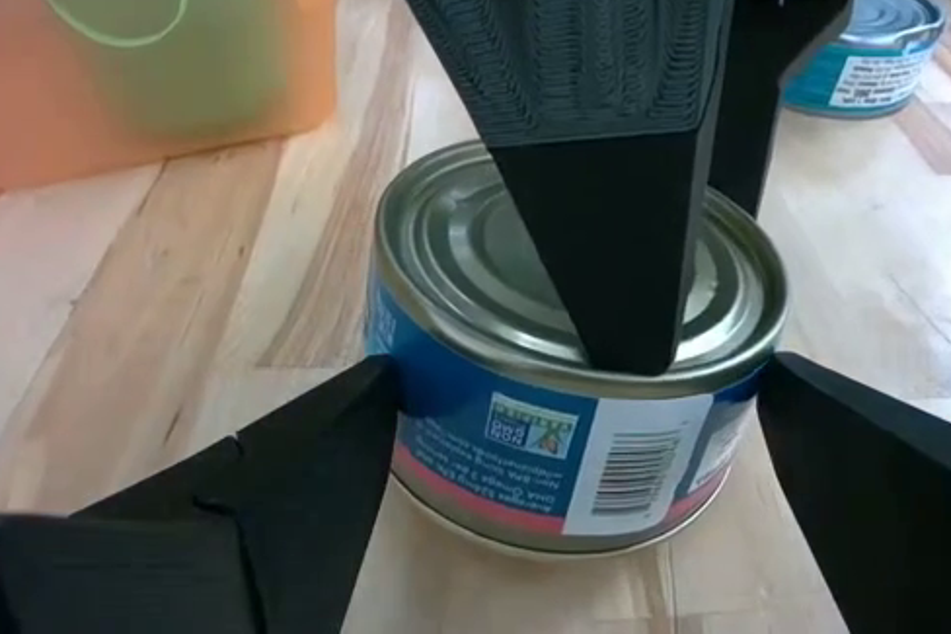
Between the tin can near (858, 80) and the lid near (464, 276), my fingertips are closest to the lid.
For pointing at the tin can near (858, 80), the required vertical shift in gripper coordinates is up.
